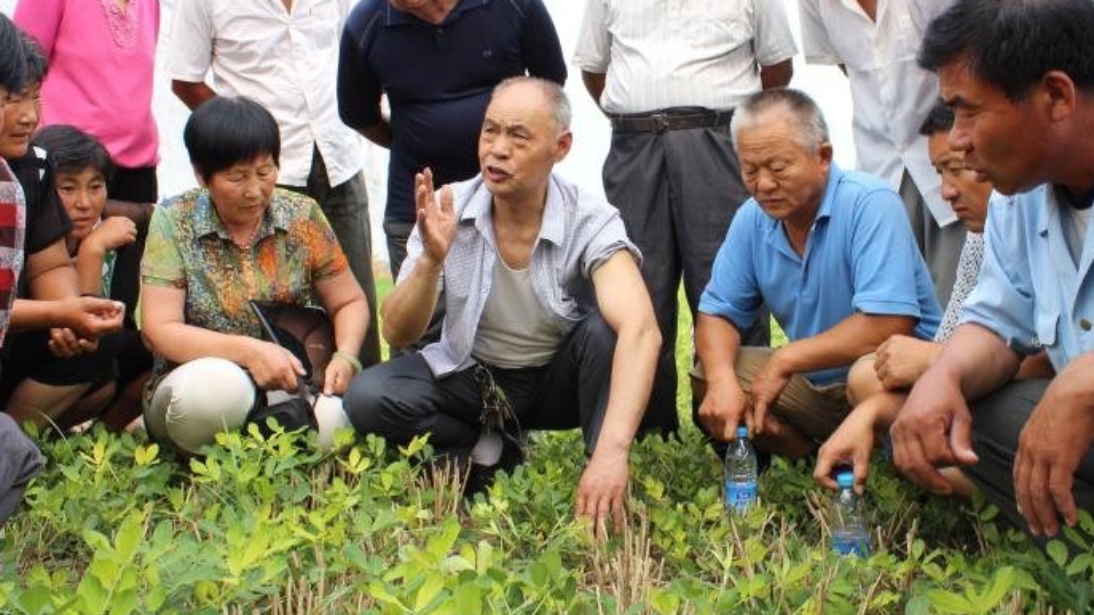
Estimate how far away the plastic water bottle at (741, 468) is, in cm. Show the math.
Edges: (741, 426), (741, 510)
Actual size ≈ 29.2 cm
Size in the image = 510 - 426 = 84 px
Focal length ≈ 1230 px
Distance = focal length * actual size / size in the image = 1230 * 29.2 / 84 = 427.6 cm
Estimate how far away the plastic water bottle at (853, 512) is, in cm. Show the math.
Edges: (850, 467), (850, 555)
Actual size ≈ 25.9 cm
Size in the image = 555 - 467 = 88 px
Distance = focal length * actual size / size in the image = 1230 * 25.9 / 88 = 362.0 cm
